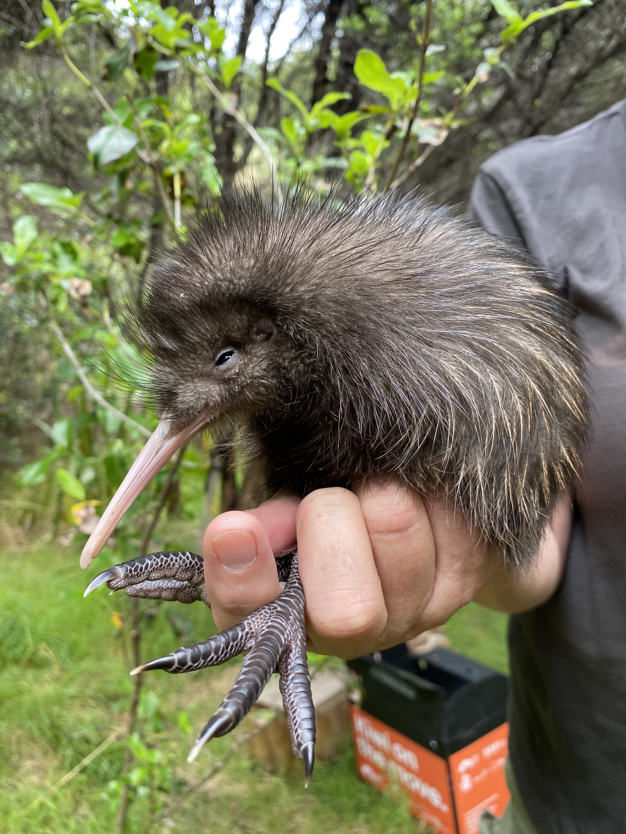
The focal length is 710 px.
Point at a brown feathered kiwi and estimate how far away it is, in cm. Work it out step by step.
Pixel: (352, 390)
Opposite edges: (135, 670), (502, 244)
Size in pixels = sqrt((502 - 135)**2 + (670 - 244)**2) = 562 px
Real size ~ 16.5 cm
Depth = focal length * real size / size in pixels = 710 * 16.5 / 562 = 20.8 cm
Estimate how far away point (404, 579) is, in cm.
18.6
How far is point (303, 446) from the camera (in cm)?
21.6
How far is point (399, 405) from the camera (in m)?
0.199
